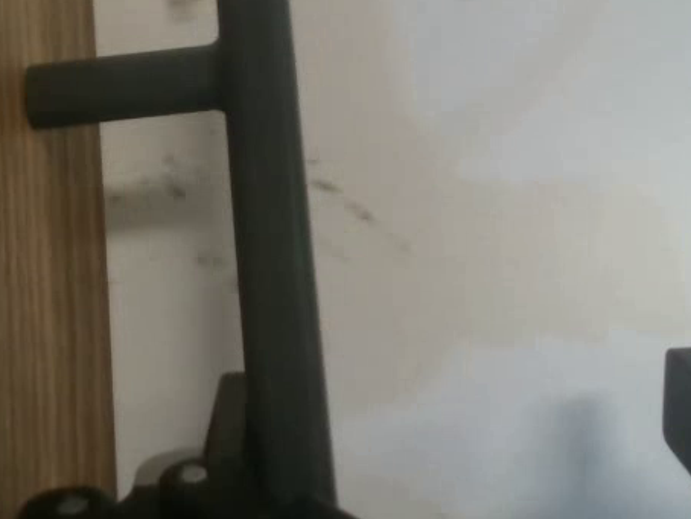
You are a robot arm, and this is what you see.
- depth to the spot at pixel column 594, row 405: 239 mm.
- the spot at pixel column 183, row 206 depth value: 253 mm.
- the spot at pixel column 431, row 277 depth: 246 mm.
